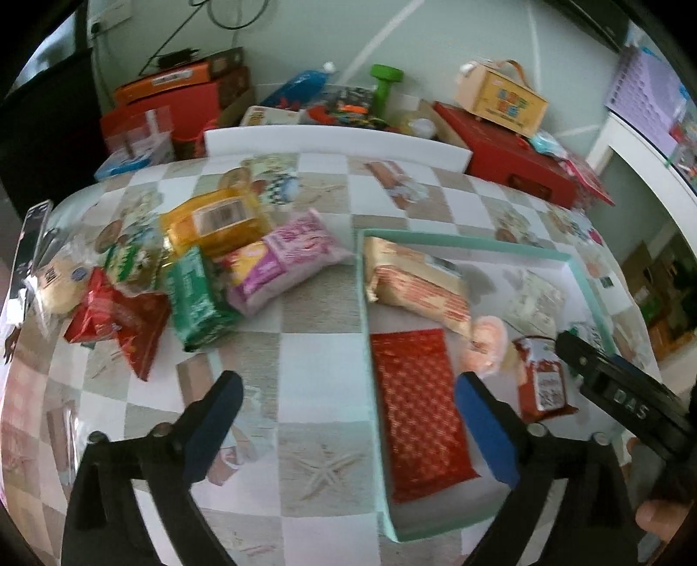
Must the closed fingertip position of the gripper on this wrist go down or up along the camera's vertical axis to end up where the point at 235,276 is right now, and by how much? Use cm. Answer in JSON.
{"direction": "up", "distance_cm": 5.1}

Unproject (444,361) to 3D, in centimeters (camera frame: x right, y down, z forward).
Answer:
(7.0, 4.5, 18.1)

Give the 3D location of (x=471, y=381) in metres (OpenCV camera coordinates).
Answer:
(0.051, 0.033, 0.098)

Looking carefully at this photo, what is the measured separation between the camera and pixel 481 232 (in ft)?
0.932

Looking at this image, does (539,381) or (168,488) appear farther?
(539,381)

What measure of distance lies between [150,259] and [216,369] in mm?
117

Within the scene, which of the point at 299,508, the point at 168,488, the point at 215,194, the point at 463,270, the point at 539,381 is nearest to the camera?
the point at 168,488

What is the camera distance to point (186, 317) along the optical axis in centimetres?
15.7

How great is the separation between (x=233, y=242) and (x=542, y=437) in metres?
0.238

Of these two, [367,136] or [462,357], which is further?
[367,136]

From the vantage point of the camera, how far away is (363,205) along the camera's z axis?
0.899ft

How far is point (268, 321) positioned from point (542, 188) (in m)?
0.591

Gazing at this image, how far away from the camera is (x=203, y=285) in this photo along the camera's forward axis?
0.160 meters

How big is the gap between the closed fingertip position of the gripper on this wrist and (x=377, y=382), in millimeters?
51

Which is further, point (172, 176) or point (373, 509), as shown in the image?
point (172, 176)

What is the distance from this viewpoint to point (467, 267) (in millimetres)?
247

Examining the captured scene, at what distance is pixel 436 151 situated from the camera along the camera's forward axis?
0.342 meters

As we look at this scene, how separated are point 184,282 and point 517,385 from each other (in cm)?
27.5

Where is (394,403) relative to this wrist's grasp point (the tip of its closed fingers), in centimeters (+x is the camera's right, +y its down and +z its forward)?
(3.1, 3.2, 3.2)

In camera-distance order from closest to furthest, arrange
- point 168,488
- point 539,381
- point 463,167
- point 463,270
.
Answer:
point 168,488, point 539,381, point 463,270, point 463,167

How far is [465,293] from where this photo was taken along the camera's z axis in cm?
18.7

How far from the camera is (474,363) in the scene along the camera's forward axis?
17.1 centimetres

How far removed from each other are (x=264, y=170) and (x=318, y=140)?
0.317ft

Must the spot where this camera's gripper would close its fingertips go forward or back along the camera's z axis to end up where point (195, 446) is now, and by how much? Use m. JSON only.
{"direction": "back", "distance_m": 0.066}

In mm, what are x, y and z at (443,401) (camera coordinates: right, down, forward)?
(65, 69, 164)

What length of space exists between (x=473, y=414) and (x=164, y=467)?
0.108 m

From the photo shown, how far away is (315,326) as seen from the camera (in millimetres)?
199
